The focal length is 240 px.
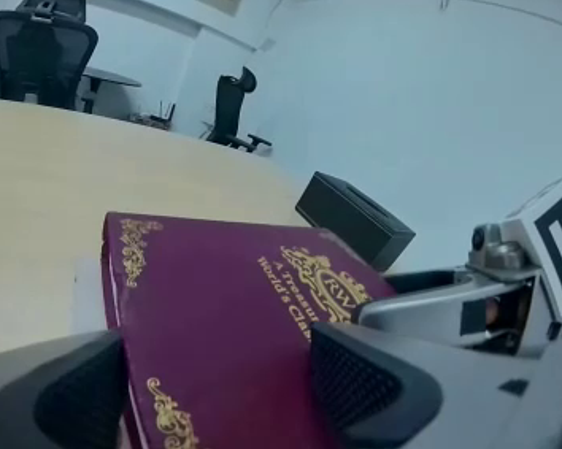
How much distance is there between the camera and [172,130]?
2.395 m

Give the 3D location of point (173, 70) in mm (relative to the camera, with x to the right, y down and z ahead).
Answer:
(-1066, -1655, 2063)

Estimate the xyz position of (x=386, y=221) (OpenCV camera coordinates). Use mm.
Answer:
(179, -4, 407)

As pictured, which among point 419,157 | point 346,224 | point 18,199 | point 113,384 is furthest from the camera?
point 419,157

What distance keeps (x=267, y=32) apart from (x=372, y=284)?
298.5cm

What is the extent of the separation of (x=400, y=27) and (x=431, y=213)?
123.9 centimetres

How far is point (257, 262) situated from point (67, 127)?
1.652 ft

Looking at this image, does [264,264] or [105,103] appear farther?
[105,103]

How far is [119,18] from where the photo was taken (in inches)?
56.57

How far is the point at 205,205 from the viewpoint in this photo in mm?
354

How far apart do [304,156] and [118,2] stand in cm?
227.6

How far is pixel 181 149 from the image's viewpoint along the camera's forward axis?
0.520m

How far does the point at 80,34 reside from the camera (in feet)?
2.006

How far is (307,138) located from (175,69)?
5.298 feet

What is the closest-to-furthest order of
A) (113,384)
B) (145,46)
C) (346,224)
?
(113,384)
(346,224)
(145,46)

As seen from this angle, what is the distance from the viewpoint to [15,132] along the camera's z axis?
0.226m

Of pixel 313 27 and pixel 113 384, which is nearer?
pixel 113 384

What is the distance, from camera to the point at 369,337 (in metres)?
0.077

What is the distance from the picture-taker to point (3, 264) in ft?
0.352

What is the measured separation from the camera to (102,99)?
70.35 inches

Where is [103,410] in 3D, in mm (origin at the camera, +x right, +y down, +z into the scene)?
(-53, 63, 53)

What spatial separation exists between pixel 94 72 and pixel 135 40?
64.9 cm

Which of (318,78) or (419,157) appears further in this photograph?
(318,78)
